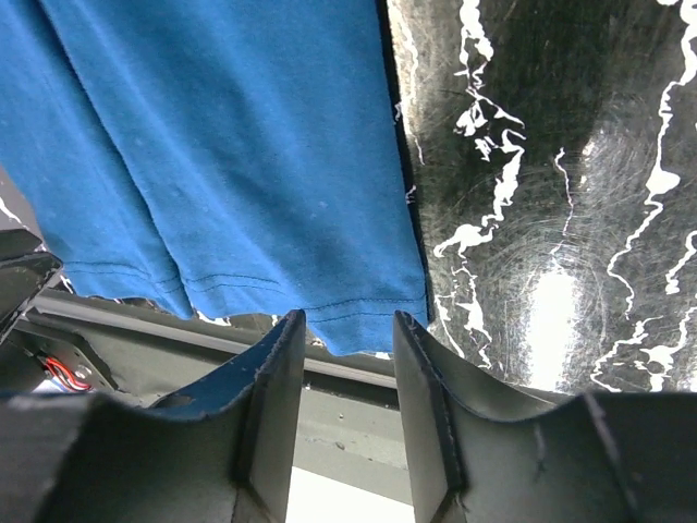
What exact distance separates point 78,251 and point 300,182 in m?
0.17

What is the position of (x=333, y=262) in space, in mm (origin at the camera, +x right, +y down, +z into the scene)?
(-7, -2, 168)

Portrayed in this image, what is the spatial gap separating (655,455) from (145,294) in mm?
261

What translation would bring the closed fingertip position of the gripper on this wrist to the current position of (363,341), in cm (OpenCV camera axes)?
(0.6, 1.4, 4.0)

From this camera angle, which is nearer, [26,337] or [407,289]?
[407,289]

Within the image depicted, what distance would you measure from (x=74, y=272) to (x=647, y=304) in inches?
11.57

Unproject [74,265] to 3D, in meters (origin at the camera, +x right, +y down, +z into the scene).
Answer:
(-0.168, -0.001, 0.255)

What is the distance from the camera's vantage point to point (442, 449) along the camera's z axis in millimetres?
71

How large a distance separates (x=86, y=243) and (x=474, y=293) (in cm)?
21.5

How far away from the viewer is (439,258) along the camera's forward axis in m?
0.16

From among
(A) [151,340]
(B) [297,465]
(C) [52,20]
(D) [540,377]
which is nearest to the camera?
(C) [52,20]

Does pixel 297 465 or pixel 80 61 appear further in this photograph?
pixel 297 465

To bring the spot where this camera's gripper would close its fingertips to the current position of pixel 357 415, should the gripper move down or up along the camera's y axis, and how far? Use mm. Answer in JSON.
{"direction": "down", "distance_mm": 72}

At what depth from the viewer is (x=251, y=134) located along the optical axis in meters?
0.15

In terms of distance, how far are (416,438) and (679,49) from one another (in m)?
0.11

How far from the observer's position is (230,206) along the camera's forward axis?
6.41 inches

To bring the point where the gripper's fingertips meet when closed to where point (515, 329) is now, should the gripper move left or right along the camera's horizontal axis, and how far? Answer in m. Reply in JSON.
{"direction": "right", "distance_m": 0.066}

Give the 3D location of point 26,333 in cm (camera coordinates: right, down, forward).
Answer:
(-29.0, 6.0, 37.5)

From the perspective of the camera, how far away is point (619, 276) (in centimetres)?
13.7

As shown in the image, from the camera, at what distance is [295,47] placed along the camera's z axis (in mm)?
122

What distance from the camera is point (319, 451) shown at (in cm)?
31.1

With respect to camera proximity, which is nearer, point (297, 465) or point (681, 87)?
point (681, 87)

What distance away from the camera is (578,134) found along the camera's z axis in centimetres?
11.5

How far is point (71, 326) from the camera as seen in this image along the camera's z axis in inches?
13.91

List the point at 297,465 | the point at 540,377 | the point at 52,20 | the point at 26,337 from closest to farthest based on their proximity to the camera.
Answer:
the point at 52,20
the point at 540,377
the point at 297,465
the point at 26,337

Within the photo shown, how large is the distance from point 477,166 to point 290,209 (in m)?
0.07

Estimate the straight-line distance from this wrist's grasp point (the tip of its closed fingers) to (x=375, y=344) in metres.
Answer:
0.04
